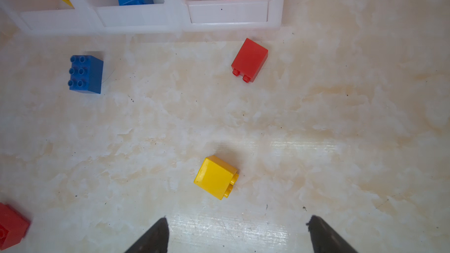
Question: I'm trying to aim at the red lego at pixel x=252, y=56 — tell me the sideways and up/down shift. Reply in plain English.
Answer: Correction is 20 mm right and 74 mm up.

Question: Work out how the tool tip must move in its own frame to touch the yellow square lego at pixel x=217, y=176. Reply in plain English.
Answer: It's 22 mm left, 40 mm down and 87 mm forward in the gripper's frame.

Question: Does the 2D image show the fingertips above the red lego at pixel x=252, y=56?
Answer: No.

